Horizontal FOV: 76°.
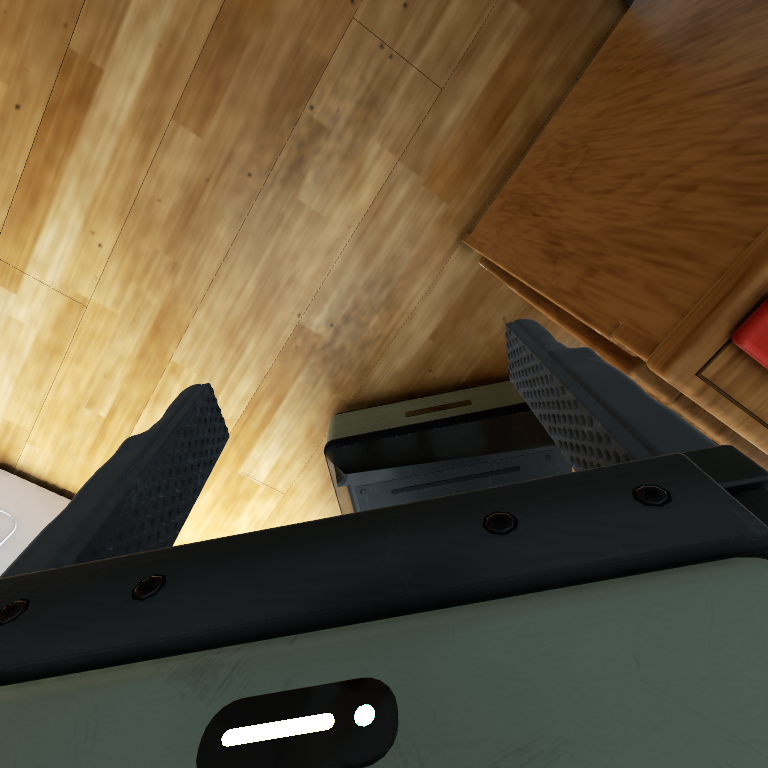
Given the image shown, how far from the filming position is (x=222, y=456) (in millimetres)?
1189

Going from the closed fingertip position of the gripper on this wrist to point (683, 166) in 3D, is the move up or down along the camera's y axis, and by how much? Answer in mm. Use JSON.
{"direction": "up", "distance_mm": 187}

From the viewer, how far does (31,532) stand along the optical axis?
107.5 cm

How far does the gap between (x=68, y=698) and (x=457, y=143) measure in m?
1.03

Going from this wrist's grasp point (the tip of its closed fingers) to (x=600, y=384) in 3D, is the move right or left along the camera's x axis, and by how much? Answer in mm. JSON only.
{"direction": "right", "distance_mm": 61}

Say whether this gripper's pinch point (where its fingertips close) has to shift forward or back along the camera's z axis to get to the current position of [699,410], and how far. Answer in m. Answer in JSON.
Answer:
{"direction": "forward", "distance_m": 0.238}

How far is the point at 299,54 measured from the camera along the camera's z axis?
0.87 metres

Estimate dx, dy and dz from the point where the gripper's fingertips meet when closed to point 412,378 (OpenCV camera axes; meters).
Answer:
(0.074, -0.012, 0.940)

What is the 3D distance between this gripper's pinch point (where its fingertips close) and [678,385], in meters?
0.23

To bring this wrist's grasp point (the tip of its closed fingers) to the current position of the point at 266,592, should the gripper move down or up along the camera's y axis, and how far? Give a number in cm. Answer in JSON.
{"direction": "down", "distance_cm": 2.8}

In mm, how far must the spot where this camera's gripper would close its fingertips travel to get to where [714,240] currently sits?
301

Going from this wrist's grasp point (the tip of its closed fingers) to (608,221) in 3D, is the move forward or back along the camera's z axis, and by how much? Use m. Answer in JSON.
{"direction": "forward", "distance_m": 0.303}

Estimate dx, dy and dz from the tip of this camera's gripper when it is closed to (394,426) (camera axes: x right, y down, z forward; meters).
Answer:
(0.029, 0.086, 0.799)

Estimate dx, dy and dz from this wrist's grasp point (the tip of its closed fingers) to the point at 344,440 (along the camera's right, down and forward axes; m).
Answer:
(-0.070, 0.113, 0.785)

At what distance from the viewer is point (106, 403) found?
3.687 ft

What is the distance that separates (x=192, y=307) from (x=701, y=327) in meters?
0.97

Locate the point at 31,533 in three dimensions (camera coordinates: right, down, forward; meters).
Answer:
(-0.774, 0.328, 1.073)

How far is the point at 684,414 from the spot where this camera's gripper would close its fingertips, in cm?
36.5

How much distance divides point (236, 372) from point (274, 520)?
416 millimetres

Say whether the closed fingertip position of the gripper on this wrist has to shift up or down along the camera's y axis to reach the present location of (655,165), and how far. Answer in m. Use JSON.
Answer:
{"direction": "up", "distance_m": 0.207}
